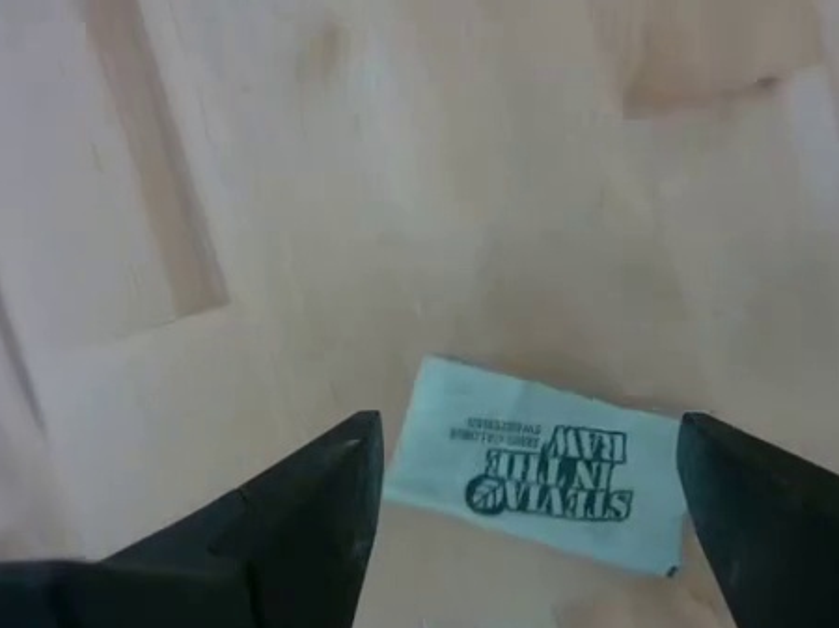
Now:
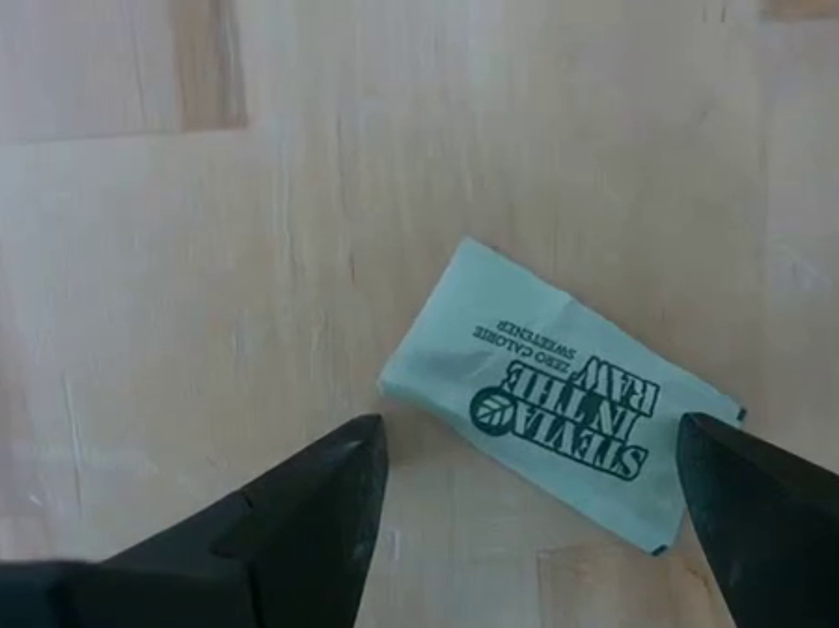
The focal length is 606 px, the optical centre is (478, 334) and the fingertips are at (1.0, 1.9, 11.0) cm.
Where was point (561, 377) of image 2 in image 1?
[535, 451]
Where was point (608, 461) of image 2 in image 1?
[598, 510]
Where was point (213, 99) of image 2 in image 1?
[199, 287]
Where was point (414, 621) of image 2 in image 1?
out of view
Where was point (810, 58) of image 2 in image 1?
[675, 140]
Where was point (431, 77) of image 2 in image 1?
[368, 231]
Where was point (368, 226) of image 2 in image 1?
[343, 364]
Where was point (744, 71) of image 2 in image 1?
[623, 163]
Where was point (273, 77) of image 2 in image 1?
[242, 260]
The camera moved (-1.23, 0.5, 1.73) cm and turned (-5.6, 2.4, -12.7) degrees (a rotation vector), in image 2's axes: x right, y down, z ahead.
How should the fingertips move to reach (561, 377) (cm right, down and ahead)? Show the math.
Same point in image 1: (535, 451)
Lens distortion: small
Without the rotation = (535, 451) rotated by (5.6, -2.4, 12.7) degrees = (489, 397)
Disparity in x = 489 − 561 = -72 px
Pixels from centre = 489 − 478 = 11 px
Depth = (focal length × move right − pixels from centre × move ahead) ÷ disparity = (606 × (-1.23) − 11 × 1.73) ÷ (-72) = (-745.38 − 19.03) ÷ (-72) = -764.41 ÷ (-72) = 10.6 cm
Right of the camera = (x − centre x) × depth ÷ focal length = (561 − 478) × 10.6 ÷ 606 = 1.5 cm
Down from the camera = (y − centre y) × depth ÷ focal length = (377 − 334) × 10.6 ÷ 606 = 0.8 cm
From the fingertips = (right, down, depth) − fingertips = (1.5, 0.8, 10.6) − (1.0, 1.9, 11.0) = (0.5, -1.1, -0.4) cm
If I closed now, would that point be between the fingertips? maybe
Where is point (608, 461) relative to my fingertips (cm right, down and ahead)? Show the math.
Same point in image 1: (598, 510)
Lens distortion: small
Without the rotation = (598, 510) rotated by (5.6, -2.4, 12.7) degrees = (536, 465)
Disparity in x = 536 − 608 = -72 px
Pixels from centre = 536 − 478 = 58 px
Depth = (focal length × move right − pixels from centre × move ahead) ÷ disparity = (606 × (-1.23) − 58 × 1.73) ÷ (-72) = (-745.38 − 100.34) ÷ (-72) = -845.72 ÷ (-72) = 11.7 cm
Right of the camera = (x − centre x) × depth ÷ focal length = (608 − 478) × 11.7 ÷ 606 = 2.5 cm
Down from the camera = (y − centre y) × depth ÷ focal length = (461 − 334) × 11.7 ÷ 606 = 2.5 cm
From the fingertips = (right, down, depth) − fingertips = (2.5, 2.5, 11.7) − (1.0, 1.9, 11.0) = (1.5, 0.6, 0.7) cm
If I closed now, would that point be between the fingertips? maybe
